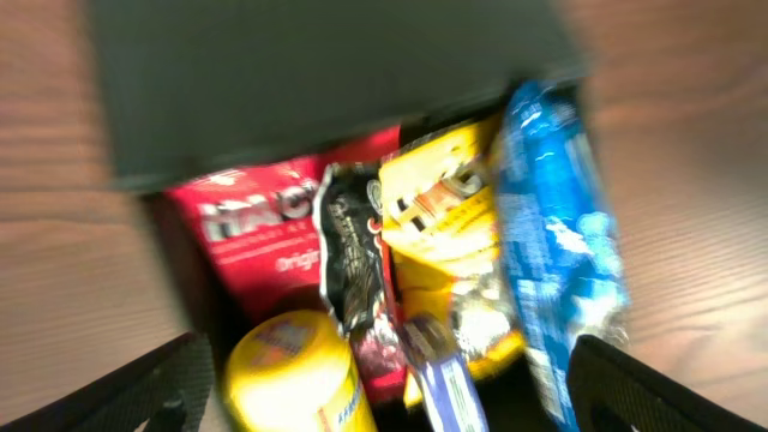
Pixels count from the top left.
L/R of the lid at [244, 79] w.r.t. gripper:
left
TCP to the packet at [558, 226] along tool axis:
0.077 meters
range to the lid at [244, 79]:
0.149 meters
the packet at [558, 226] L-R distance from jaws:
0.074 meters right
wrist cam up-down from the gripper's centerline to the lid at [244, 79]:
0.054 meters up
